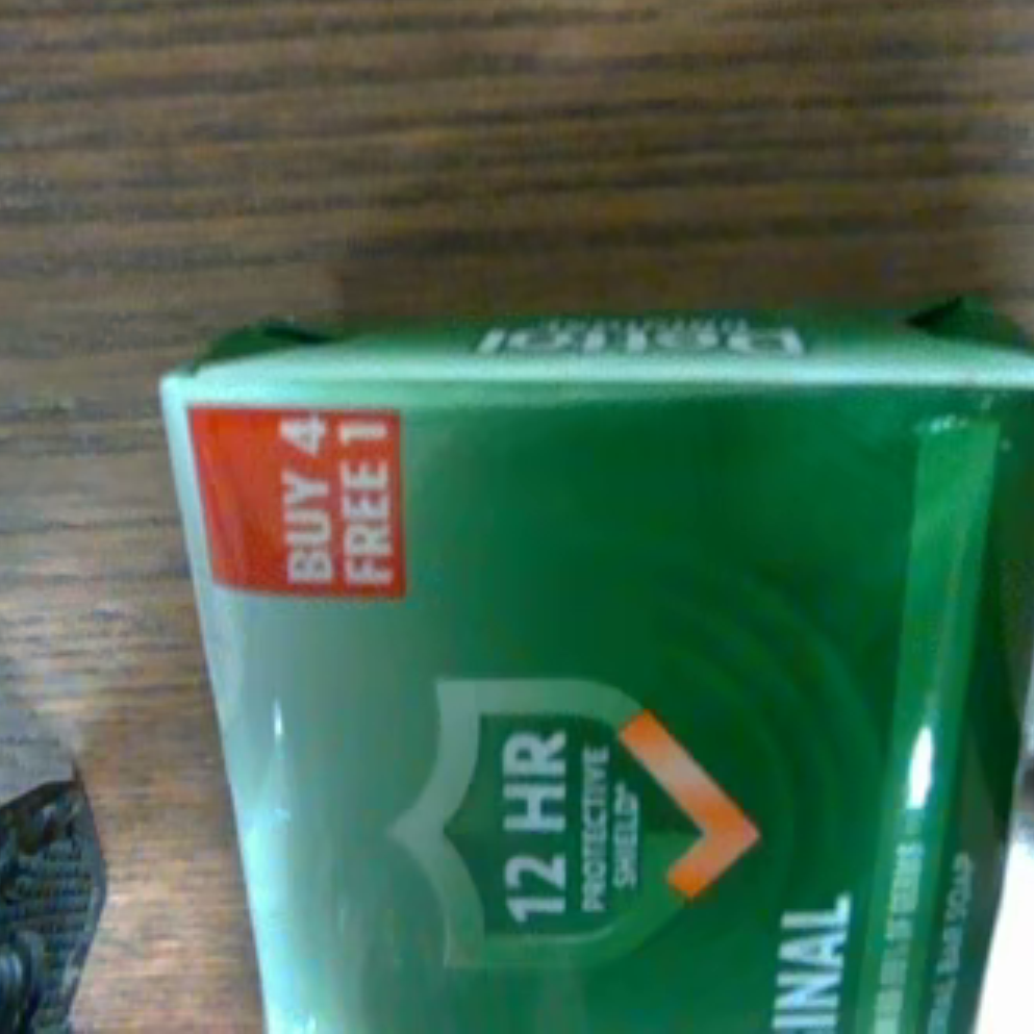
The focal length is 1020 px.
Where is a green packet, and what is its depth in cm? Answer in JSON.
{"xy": [626, 563], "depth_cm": 6.0}
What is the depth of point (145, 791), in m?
0.098
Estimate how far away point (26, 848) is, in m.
0.084
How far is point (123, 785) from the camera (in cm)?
9.8
